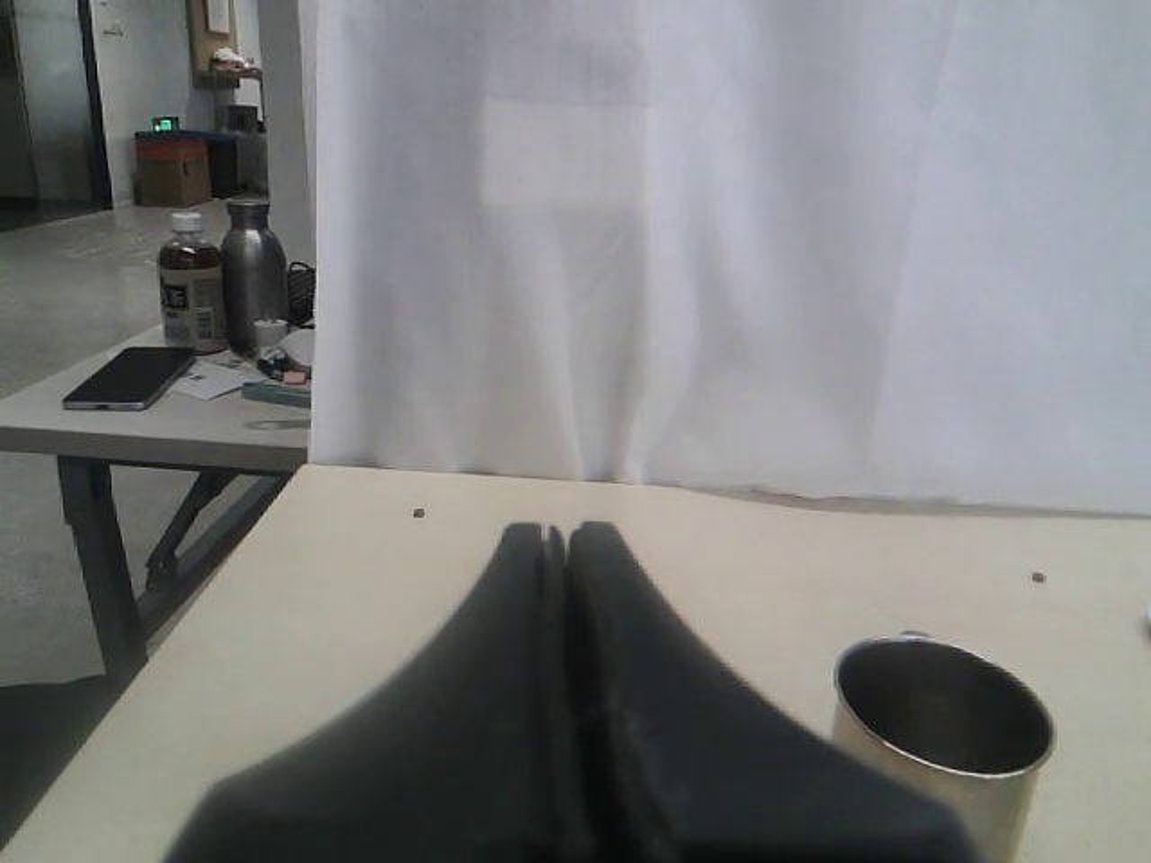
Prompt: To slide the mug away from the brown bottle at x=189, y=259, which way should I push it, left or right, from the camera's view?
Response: right

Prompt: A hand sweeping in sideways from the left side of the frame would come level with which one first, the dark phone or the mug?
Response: the dark phone

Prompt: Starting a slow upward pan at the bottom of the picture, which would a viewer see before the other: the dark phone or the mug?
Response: the mug

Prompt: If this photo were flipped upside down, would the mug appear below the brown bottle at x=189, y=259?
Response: no

